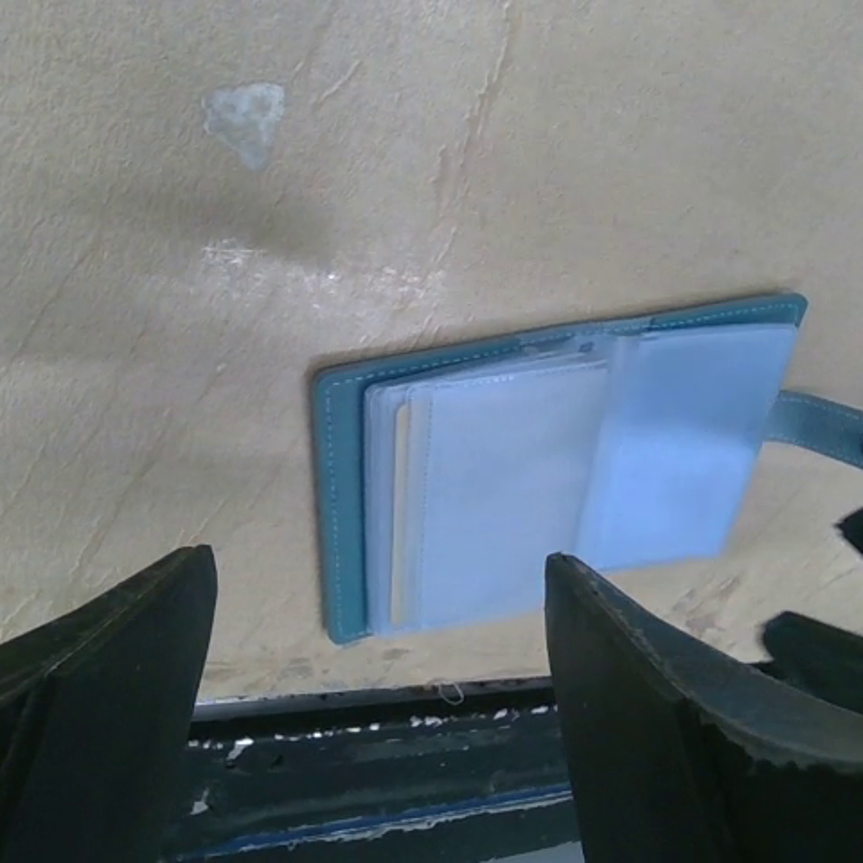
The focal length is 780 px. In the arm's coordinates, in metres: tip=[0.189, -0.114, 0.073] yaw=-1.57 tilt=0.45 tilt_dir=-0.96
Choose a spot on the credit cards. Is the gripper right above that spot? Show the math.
Credit cards: pixel (489, 482)
Going straight down, the gripper lands at: (290, 398)
Offset right in the image ≈ 0.054 m
Offset up in the image ≈ -0.033 m
Image right, in the arm's axes = (cos(yaw), sin(yaw)) = (cos(-1.57), sin(-1.57)) = (0.001, -1.000)
Image up, in the arm's axes = (-sin(yaw), cos(yaw)) = (1.000, 0.001)
Move = offset right × image right + offset up × image up = 0.054 × (0.001, -1.000) + (-0.033) × (1.000, 0.001) = (-0.033, -0.054) m
New position = tip + move = (0.189, -0.114) + (-0.033, -0.054) = (0.156, -0.168) m
Distance to move = √((-0.033)² + (-0.054)²) = 0.063 m
Lined up (within 0.02 m)? 0.063 ≥ 0.02, so no
